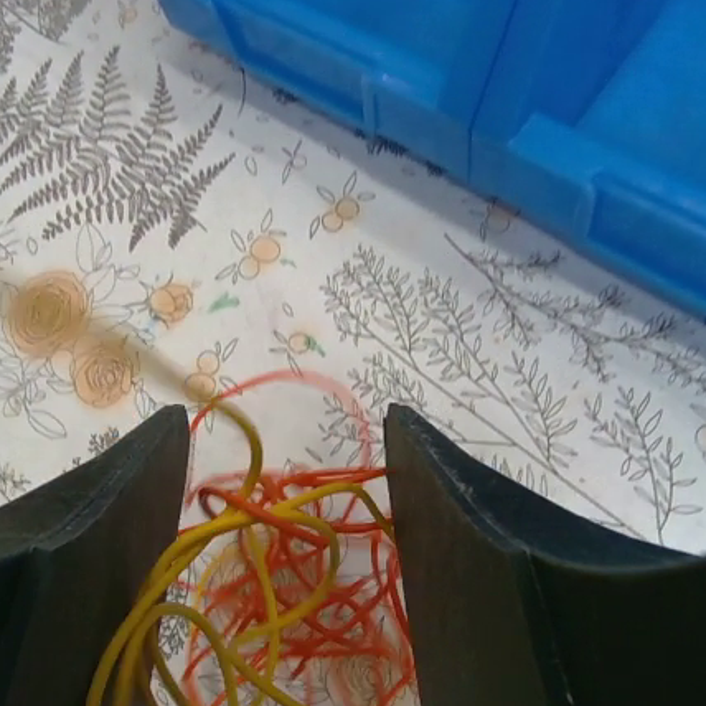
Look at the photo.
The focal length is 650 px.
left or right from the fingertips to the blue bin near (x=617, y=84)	Right.
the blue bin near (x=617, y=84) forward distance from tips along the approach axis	15.2 cm.
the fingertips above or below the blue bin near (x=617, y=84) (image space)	Below.
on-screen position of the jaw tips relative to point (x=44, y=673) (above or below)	Above.
